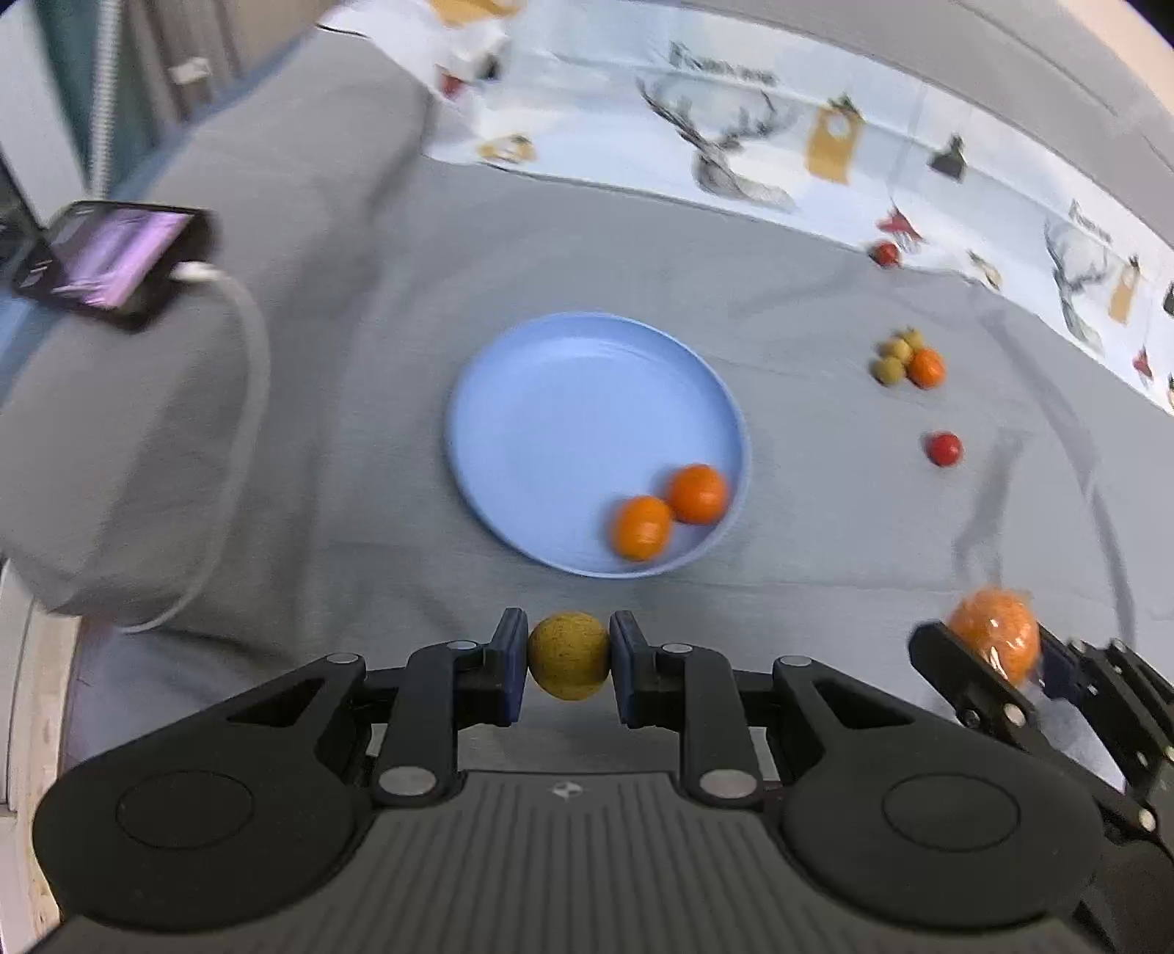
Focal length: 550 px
Input: What's the actual width across the blue plate located at column 514, row 412? Don't use digits.
Output: twenty centimetres
Input: Work out how far the grey cloth located at column 808, row 412 is from the camera's viewpoint. Don't use digits.
Output: forty centimetres
Input: Kindly provide the distance between the grey cloth located at column 808, row 412 and the small yellow-green fruit located at column 569, row 655. Don't use digits.
Output: thirty-five centimetres
Input: Guess how far the small yellow-green fruit located at column 569, row 655 is from the lens. Don't use digits.
Output: thirteen centimetres
Input: How far away does the blue plate located at column 514, row 412 sit from the point where this was shot? Don't use digits.
Output: thirty-six centimetres
